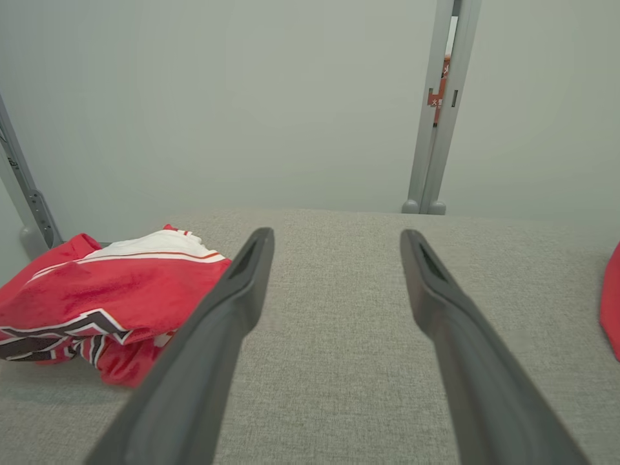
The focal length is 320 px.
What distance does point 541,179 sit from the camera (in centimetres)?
71.5

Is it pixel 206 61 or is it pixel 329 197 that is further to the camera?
pixel 329 197

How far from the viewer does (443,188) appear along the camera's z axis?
75.1 centimetres

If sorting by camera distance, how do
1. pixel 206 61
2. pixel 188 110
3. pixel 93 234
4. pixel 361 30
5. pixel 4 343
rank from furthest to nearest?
pixel 93 234
pixel 188 110
pixel 206 61
pixel 361 30
pixel 4 343

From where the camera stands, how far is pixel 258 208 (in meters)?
0.465

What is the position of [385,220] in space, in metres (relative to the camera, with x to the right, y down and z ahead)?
(0.102, -0.017, 0.423)

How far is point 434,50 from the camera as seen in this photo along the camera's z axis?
603mm

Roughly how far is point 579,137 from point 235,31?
0.774 metres

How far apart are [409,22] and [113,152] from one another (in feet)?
2.371

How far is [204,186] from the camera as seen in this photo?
2.614 feet

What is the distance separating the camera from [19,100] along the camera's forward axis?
716 millimetres

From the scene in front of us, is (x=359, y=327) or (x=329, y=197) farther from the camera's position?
(x=329, y=197)

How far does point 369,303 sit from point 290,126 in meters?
0.529

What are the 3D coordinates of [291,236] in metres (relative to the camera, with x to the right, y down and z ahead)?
(-0.022, 0.005, 0.384)

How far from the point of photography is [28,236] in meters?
0.639

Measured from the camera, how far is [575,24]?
55.2cm

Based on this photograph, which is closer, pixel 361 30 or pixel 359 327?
pixel 359 327

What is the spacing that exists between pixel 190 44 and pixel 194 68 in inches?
1.77

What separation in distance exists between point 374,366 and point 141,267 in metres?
0.183

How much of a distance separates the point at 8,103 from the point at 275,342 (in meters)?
0.910

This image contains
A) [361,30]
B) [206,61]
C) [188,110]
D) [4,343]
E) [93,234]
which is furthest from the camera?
[93,234]

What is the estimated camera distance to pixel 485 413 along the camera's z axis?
2.14 inches

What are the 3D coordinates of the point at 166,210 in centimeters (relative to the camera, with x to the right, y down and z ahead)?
(-37.5, -5.8, 83.9)
